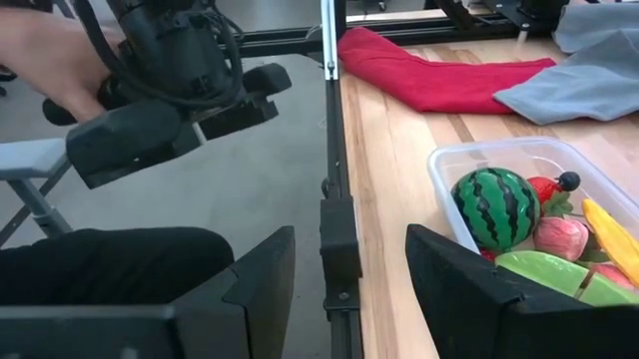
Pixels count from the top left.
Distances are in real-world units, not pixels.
distance from pixel x=70, y=177 to pixel x=132, y=187 is roughly 0.44 meters
The Euclidean distance from pixel x=24, y=189 to pixel x=244, y=191 measures 0.87 meters.
Depth comparison of pixel x=364, y=203 and pixel x=24, y=189: the farther is pixel x=24, y=189.
The z-distance from the camera to pixel x=28, y=134 is 2.15 meters.
Comparing how far pixel x=132, y=187 and pixel x=525, y=202 are from the camera, the nearer is pixel x=525, y=202.
Straight-line distance, pixel x=28, y=134 to pixel x=525, y=202: 2.87 meters.
From the lens, pixel x=70, y=177 is about 1.78 meters away.
From the look of it, pixel x=244, y=191 is 1.57 meters from the camera.
